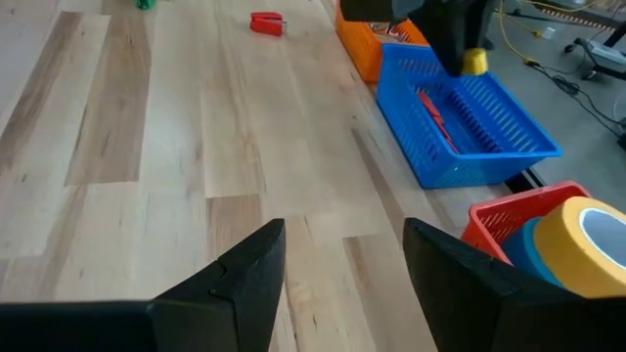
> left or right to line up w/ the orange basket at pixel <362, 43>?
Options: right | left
right
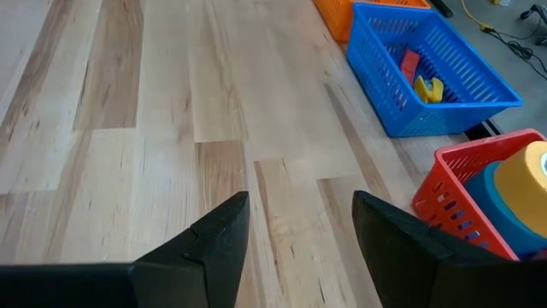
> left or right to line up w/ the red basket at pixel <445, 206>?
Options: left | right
right
